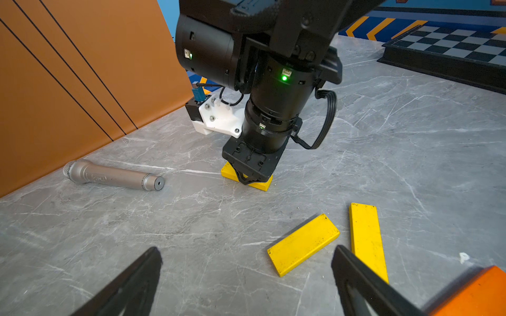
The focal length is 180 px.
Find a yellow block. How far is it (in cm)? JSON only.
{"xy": [319, 233], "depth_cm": 22.7}
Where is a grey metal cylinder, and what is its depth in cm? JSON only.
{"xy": [81, 170], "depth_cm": 36.5}
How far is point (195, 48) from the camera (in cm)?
14.8
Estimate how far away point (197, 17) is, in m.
0.139
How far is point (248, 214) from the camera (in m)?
0.277
